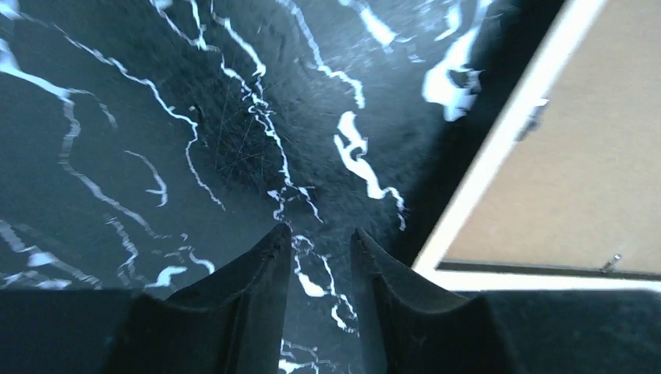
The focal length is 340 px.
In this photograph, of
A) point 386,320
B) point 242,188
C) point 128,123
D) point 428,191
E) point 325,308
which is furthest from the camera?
point 325,308

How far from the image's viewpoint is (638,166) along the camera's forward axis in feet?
0.680

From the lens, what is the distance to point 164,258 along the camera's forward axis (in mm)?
157

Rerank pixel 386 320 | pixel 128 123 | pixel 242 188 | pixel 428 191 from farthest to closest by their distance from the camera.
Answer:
pixel 428 191
pixel 242 188
pixel 128 123
pixel 386 320

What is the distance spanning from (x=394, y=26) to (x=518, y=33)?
0.060 meters

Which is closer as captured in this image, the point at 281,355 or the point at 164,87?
the point at 164,87

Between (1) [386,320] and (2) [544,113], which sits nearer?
(1) [386,320]

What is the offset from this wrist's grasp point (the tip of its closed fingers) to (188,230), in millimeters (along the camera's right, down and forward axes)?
(-59, 0, 3)

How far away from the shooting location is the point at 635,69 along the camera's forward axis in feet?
0.536

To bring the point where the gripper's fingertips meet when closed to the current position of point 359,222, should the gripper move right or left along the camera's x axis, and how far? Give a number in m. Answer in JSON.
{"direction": "right", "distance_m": 0.021}

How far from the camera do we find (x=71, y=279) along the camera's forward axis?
0.488ft

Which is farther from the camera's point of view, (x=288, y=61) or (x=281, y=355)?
(x=281, y=355)

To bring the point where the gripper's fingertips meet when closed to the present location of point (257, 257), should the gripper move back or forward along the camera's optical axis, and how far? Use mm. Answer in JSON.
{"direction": "back", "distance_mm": 48}

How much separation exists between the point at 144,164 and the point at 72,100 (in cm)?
3.1

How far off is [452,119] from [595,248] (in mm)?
188

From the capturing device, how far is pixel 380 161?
0.162 m

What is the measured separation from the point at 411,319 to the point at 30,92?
0.133 metres

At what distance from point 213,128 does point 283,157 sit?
0.102 feet

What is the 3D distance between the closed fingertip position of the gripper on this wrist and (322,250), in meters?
0.037

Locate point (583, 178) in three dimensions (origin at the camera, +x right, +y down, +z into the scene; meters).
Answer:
(0.156, -0.007, 0.200)

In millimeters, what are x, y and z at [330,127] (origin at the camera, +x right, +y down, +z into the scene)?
(2, -27, 145)

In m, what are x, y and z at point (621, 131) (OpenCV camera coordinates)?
(0.165, -0.033, 0.185)

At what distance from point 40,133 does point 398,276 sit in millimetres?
127

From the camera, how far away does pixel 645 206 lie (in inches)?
9.30

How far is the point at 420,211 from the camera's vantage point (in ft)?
0.619

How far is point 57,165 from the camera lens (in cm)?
12.1

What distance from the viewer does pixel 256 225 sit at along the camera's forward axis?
16.2 centimetres
